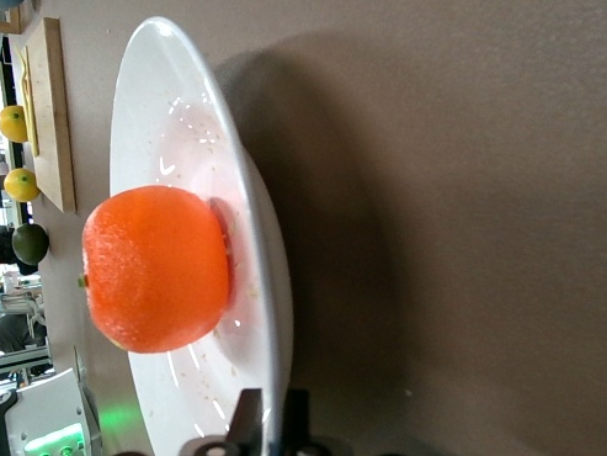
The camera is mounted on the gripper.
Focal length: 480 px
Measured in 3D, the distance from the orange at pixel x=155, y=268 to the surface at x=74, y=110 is 45.5 cm.
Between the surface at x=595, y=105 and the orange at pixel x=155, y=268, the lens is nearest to the surface at x=595, y=105.
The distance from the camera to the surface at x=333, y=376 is 17.1 cm.
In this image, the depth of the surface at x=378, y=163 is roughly 14.3 cm.
